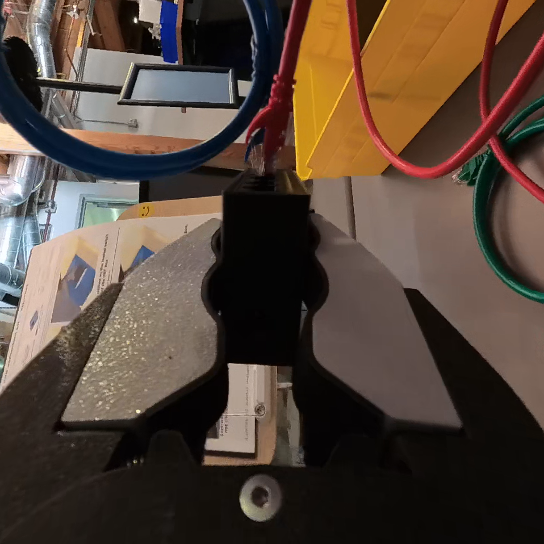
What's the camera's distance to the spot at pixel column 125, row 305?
8.6 cm
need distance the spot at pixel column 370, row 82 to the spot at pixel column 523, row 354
22.4 cm
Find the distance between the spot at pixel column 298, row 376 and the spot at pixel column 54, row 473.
4.7 cm
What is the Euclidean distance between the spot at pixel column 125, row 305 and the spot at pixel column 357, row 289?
5.8 cm
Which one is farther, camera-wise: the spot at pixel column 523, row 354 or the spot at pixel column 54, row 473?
the spot at pixel column 523, row 354
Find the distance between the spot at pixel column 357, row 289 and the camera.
9.4 cm
